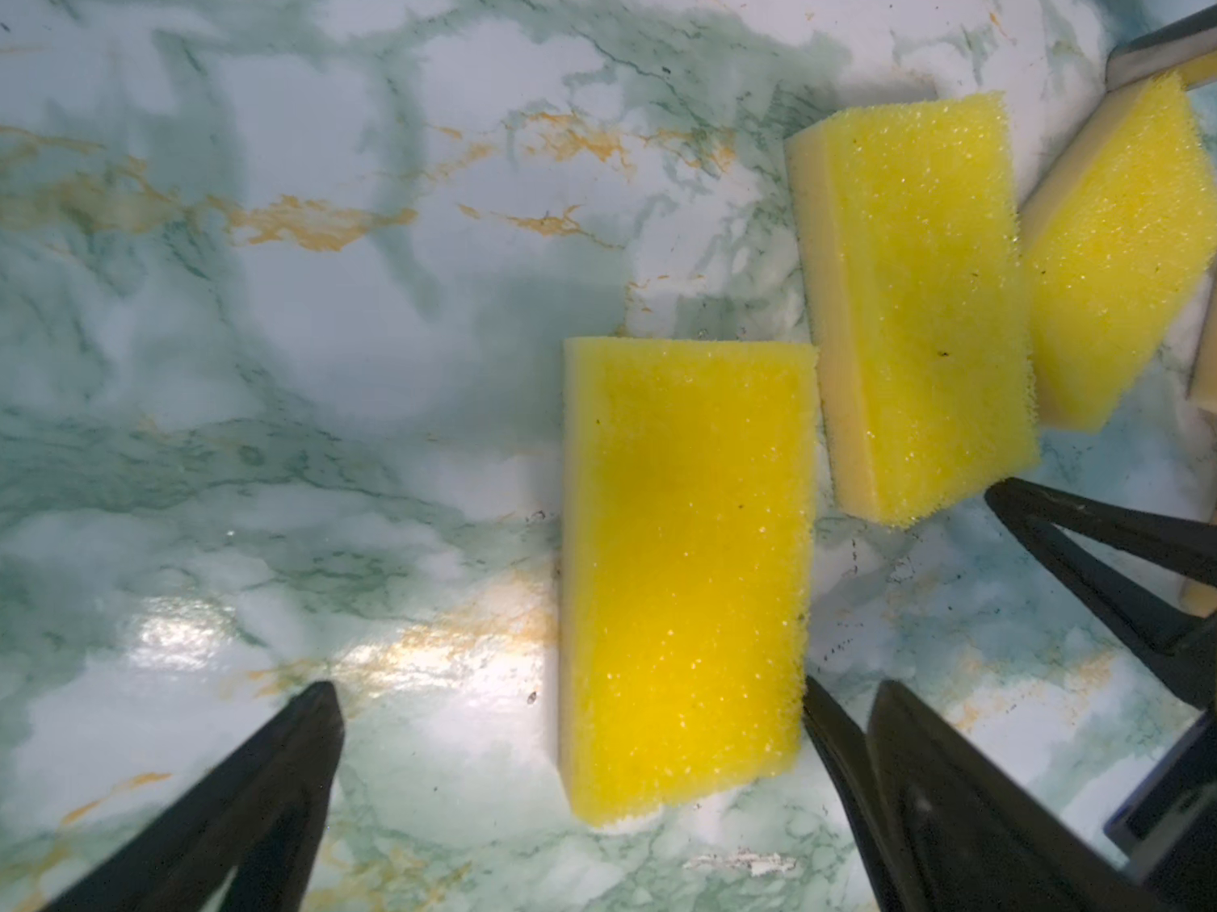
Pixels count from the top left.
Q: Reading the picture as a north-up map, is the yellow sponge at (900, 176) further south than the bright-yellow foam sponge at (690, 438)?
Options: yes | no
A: no
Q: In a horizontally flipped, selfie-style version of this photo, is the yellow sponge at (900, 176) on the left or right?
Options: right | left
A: left
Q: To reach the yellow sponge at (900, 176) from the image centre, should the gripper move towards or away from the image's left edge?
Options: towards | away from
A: away from
